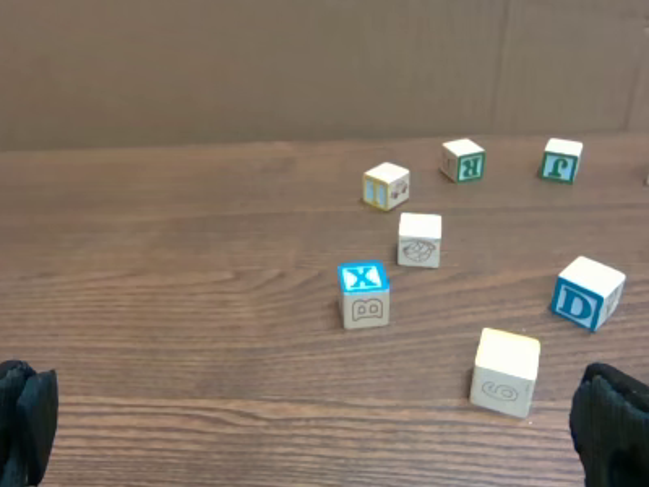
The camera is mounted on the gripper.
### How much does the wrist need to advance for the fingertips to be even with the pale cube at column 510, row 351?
14.5 cm

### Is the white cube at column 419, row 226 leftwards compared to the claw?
No

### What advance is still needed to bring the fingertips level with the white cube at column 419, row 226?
27.0 cm

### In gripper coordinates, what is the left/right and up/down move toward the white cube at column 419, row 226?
Right: 9.2 cm; down: 11.2 cm

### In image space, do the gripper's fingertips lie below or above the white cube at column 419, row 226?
Below

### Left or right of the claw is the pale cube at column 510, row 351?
Right

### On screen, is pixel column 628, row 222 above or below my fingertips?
Above

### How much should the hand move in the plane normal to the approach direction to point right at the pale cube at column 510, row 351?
Right: 11.5 cm; down: 11.9 cm

